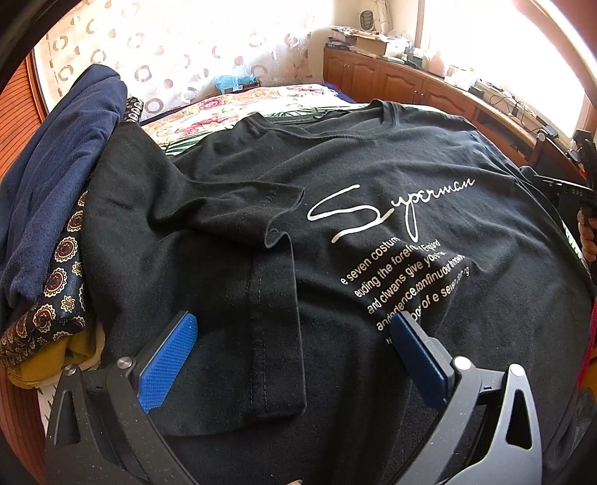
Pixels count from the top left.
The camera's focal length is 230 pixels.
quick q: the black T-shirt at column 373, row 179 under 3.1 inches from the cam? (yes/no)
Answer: No
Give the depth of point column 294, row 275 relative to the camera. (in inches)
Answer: 4.3 inches
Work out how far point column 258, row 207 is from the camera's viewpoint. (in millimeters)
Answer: 125 millimeters
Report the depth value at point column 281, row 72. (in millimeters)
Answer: 1443 millimeters
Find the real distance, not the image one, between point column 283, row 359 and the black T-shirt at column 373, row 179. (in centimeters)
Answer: 13.8 centimeters
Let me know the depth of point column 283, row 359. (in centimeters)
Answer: 9.1 centimeters
